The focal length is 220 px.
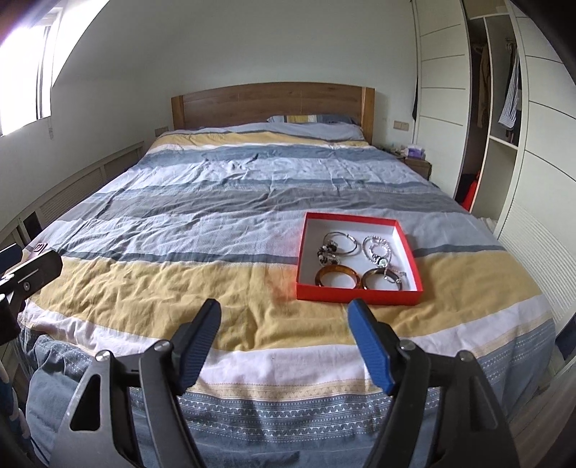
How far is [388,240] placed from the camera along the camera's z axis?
1.467 ft

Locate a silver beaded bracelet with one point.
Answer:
(376,248)

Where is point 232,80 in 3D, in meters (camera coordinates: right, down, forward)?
(-0.479, -1.462, 1.559)

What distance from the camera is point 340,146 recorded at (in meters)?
1.343

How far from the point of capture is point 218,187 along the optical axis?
2.350 feet

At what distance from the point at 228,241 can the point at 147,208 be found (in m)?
0.361

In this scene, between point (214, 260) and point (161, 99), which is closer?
point (214, 260)

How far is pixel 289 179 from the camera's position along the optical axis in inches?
30.48

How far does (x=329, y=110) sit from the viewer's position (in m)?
1.659

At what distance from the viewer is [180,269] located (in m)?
0.378

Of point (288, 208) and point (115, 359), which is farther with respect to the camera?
point (288, 208)

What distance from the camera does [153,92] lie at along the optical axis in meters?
1.540

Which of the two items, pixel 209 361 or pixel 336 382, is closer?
pixel 336 382

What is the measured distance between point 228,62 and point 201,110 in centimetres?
53.1

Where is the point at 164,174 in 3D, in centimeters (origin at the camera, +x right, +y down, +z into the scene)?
(-58.2, -32.9, 91.7)

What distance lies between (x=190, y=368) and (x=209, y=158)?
1212 mm

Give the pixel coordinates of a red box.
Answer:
(356, 294)

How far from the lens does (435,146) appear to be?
57.68 inches

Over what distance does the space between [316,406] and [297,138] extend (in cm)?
154.7
